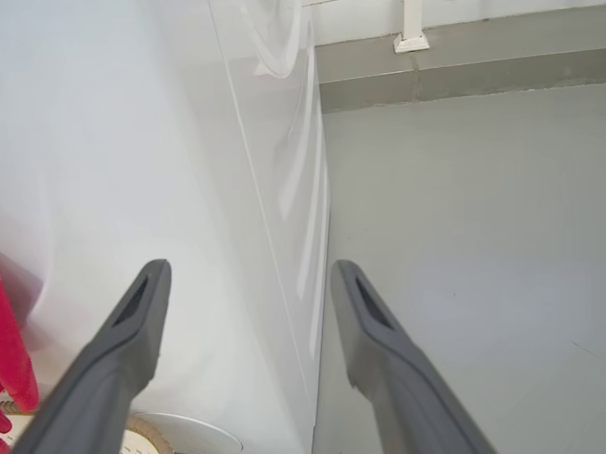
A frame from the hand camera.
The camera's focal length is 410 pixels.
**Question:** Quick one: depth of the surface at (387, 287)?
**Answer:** 0.586 meters.

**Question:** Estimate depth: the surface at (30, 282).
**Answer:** 0.242 meters.

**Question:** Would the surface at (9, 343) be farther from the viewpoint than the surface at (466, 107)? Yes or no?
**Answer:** No.

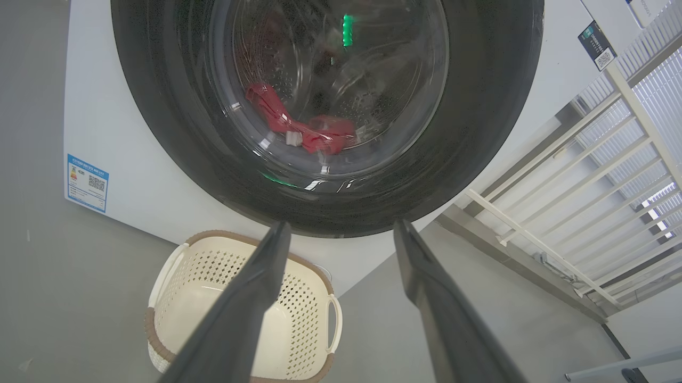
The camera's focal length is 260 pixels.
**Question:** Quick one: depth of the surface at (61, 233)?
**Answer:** 0.425 meters.

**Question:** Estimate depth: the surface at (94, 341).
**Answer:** 0.372 meters.

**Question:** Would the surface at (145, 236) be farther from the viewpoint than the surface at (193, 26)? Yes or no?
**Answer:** Yes.

